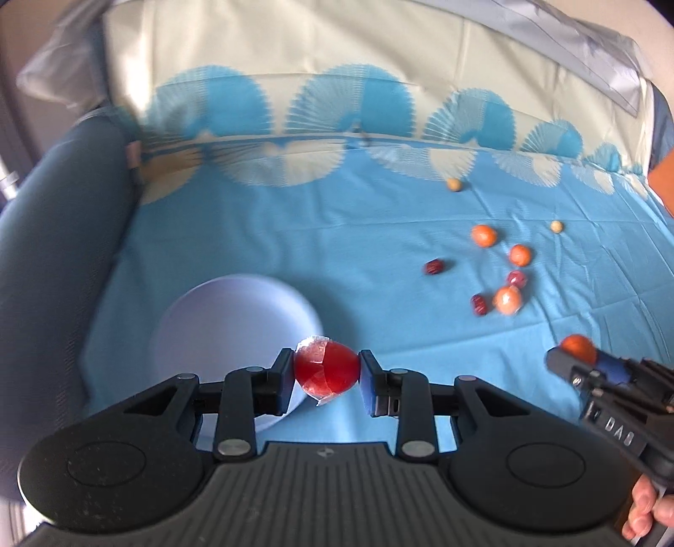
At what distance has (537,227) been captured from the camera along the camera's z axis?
0.51m

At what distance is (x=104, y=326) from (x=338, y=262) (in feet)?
1.14

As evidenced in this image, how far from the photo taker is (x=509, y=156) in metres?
0.62

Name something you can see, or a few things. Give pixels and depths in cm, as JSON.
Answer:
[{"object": "blue cloth", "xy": [337, 253], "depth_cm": 45.6}, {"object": "wrapped red fruit", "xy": [517, 279], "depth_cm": 40.8}, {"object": "white bowl", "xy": [228, 337], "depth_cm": 36.1}]

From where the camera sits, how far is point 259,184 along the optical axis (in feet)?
1.78

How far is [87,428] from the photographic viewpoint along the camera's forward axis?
54 mm

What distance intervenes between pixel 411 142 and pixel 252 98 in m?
0.35

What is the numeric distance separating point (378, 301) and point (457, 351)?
124 millimetres

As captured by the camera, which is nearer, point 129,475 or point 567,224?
point 129,475

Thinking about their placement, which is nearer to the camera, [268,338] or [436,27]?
[268,338]

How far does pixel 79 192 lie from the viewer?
35.7 centimetres

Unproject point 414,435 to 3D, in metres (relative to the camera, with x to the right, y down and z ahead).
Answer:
(0.020, 0.036, 0.065)

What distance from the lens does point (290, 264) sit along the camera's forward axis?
442 mm

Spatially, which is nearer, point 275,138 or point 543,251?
point 543,251

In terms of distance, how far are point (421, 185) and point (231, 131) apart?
384 mm

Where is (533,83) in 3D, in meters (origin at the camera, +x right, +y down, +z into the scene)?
(0.507, -0.486, 0.531)

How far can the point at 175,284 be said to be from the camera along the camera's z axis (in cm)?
40.6

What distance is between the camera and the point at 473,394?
0.271 ft
